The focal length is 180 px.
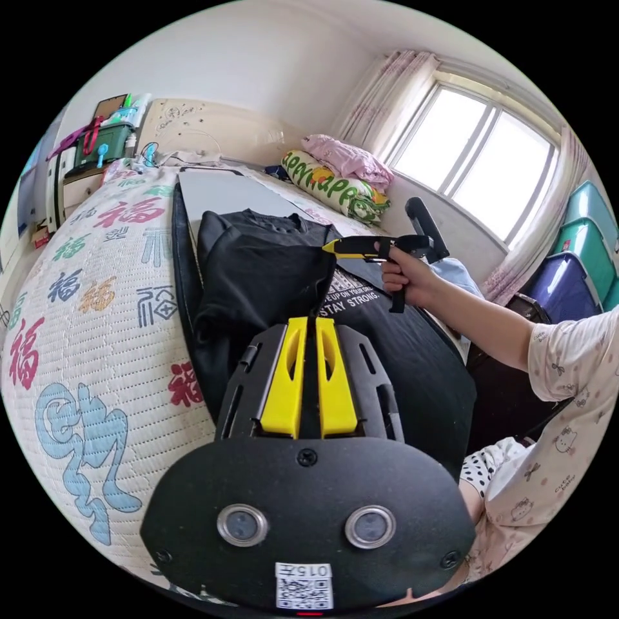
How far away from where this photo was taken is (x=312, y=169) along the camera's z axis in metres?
1.625

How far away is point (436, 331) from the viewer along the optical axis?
55.3 cm

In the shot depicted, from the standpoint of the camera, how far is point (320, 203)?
61.90 inches

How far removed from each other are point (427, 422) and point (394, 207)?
230.7 centimetres

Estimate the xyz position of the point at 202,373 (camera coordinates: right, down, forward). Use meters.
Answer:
(-0.147, 0.078, 0.213)

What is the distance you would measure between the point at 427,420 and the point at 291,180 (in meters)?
2.572

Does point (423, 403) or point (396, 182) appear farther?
point (396, 182)

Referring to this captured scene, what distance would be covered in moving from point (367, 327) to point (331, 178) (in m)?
1.771

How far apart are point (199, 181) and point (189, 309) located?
3.436ft

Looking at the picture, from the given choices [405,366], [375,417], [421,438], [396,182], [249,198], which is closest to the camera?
[375,417]

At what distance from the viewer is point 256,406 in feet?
0.217

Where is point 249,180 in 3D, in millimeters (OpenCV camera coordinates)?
(-483, -1054, 1143)

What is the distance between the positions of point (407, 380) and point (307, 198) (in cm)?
170.8

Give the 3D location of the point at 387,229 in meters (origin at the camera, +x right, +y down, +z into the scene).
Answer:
(0.945, -1.067, 2.005)

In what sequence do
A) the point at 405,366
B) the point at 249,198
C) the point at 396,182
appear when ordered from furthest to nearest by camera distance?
the point at 396,182 > the point at 249,198 > the point at 405,366

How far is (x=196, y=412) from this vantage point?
0.187 meters

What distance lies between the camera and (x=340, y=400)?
0.230 ft

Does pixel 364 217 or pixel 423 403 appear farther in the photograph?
pixel 364 217

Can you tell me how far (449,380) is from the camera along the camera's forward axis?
0.404 m

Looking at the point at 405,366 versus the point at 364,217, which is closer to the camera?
the point at 405,366

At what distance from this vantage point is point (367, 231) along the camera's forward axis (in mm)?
1496

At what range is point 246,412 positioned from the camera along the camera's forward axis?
0.064 metres

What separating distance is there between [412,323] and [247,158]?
275.1cm
